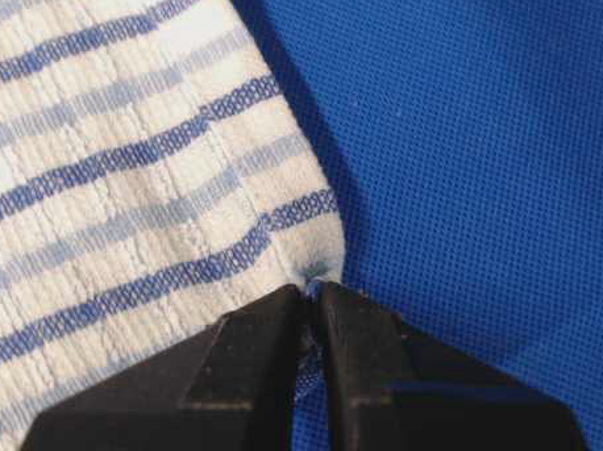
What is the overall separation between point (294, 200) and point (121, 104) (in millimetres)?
43

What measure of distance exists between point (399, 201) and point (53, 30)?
8.3 cm

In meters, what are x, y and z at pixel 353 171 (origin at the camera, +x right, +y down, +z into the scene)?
(0.011, -0.012, 0.185)

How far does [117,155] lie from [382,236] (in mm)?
58

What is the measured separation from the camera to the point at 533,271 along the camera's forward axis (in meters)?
0.183

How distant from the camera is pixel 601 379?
17.7 centimetres

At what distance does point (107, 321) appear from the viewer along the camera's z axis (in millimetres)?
175

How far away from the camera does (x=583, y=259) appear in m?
0.185

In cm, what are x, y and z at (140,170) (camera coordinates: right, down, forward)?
(-3.4, -1.2, 18.2)

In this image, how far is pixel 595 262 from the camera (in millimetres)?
185

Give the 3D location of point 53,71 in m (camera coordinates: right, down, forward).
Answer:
(-0.053, -0.033, 0.185)

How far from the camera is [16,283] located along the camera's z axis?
0.176 metres

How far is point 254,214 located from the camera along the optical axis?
0.587 ft

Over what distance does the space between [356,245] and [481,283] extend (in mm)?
28

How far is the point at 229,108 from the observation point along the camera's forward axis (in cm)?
18.4

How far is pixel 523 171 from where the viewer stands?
18.8 cm

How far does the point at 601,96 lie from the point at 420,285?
0.063 m
